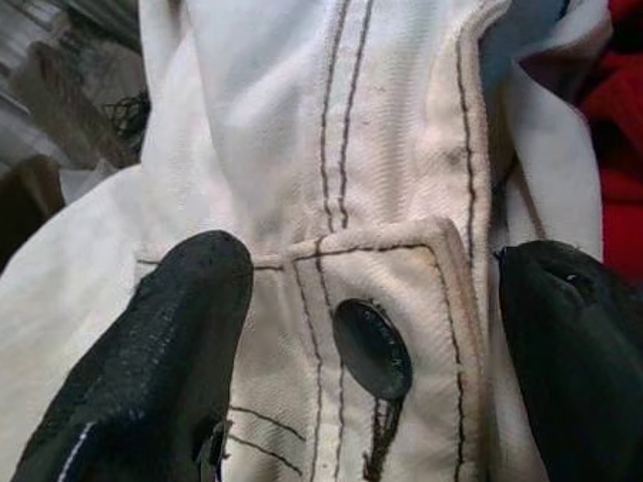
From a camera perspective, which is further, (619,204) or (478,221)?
(619,204)

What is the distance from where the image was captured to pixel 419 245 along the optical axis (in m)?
0.088

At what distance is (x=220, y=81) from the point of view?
133mm

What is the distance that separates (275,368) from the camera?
120mm

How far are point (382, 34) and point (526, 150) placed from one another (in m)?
0.044

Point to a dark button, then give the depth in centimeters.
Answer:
(371,348), 9.3 centimeters

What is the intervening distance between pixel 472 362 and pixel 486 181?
0.092 feet

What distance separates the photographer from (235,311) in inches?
3.89

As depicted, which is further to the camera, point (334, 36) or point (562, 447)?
point (334, 36)

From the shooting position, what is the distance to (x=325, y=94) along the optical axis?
4.44 inches

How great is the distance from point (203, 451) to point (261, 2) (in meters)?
0.096

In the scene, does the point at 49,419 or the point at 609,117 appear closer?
the point at 49,419

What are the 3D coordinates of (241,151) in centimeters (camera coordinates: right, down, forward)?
(-1.8, -1.9, 12.6)

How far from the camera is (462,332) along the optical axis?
0.083 m

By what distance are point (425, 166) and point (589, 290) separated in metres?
0.033

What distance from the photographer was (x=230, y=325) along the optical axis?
0.313 feet

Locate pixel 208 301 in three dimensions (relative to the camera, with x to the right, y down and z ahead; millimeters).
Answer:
(-16, 9, 82)

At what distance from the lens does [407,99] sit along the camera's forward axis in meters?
0.103
